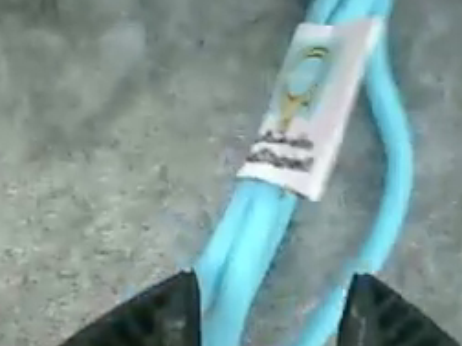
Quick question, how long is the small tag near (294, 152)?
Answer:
0.031 meters
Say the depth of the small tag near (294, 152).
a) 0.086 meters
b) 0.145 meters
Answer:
b
